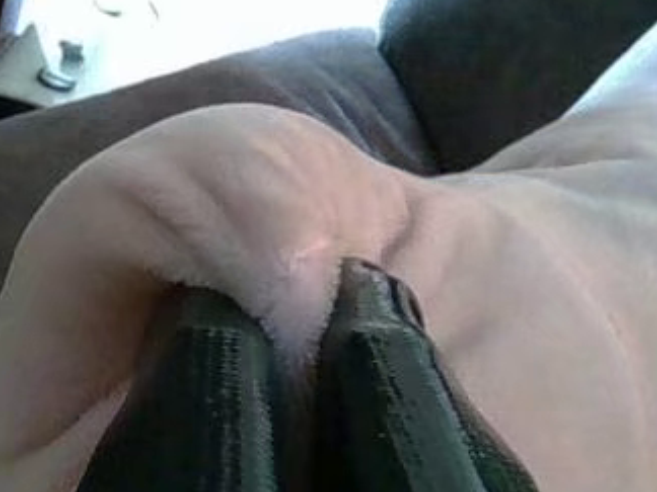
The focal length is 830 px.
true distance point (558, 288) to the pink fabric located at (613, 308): 2.1 centimeters.
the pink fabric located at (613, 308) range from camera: 15.0 centimeters.
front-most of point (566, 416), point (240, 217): Point (240, 217).
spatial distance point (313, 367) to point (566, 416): 5.6 centimeters.
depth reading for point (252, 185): 8.9 centimeters.
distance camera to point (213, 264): 8.4 centimeters.
